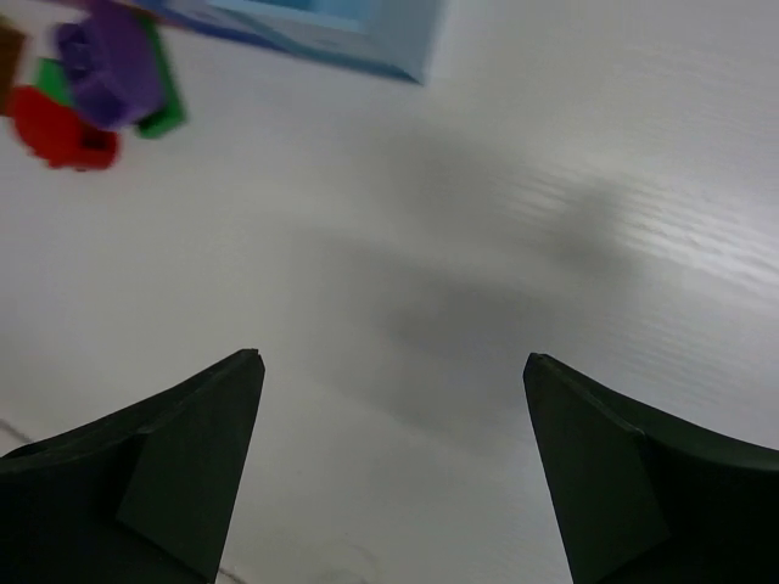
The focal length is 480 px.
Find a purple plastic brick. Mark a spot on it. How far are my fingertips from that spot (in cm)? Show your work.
Where the fingertips would meet: pixel (389, 367), depth ~ 14.9 cm
Purple plastic brick: pixel (106, 51), depth ~ 24.8 cm
Ahead = object depth - fingertip depth = 24.8 - 14.9 = 9.9 cm
Right of the fingertips ~ -15.0 cm
Down from the fingertips ~ -15.1 cm
Total distance = sqrt(ahead**2 + right**2 + down**2) = sqrt(9.9**2 + (-15.0)**2 + (-15.1)**2) = 23.5 cm
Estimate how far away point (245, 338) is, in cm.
30.0
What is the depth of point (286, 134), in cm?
26.7
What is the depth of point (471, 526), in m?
0.263
